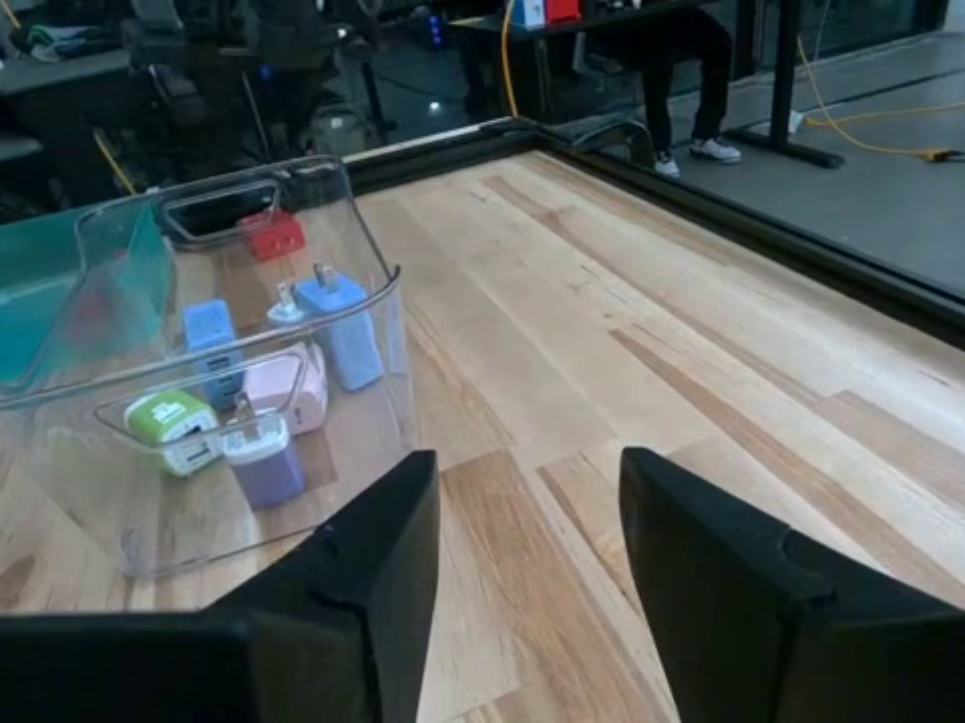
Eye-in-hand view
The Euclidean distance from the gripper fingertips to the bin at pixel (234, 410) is 7.7 in.
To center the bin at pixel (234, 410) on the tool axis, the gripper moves 4.4 in to the left and 2.3 in down.
